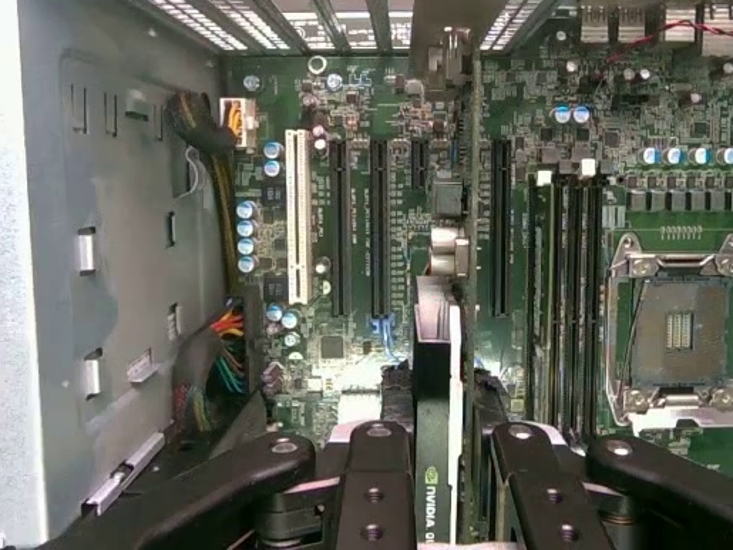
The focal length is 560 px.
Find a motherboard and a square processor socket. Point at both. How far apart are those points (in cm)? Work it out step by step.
Motherboard: at (649, 197), depth ≈ 28.4 cm
Square processor socket: at (681, 315), depth ≈ 29.2 cm
Difference in the image plane ≈ 6.5 cm
Depth difference = 29.2 − 28.4 = 0.8 cm
Distance = √(difference in the image plane² + depth difference²) = √(6.5² + 0.8²) = 6.5 cm
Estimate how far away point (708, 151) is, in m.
0.281
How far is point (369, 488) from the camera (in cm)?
8.6
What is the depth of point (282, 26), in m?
0.229
